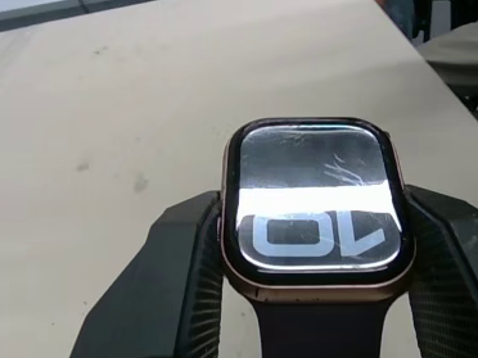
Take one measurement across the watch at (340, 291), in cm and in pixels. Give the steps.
True size ≈ 2.8 cm
Opposite edges: (239, 291), (405, 291)
Size in the image = 405 - 239 = 166 px
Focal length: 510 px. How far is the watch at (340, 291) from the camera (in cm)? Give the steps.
Distance = focal length * true size / size in the image = 510 * 2.8 / 166 = 8.6 cm
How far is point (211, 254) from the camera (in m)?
0.09
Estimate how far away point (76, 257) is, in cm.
25.8
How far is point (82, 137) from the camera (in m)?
0.36
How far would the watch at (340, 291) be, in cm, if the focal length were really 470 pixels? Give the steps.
Distance = focal length * true size / size in the image = 470 * 2.8 / 166 = 7.9 cm
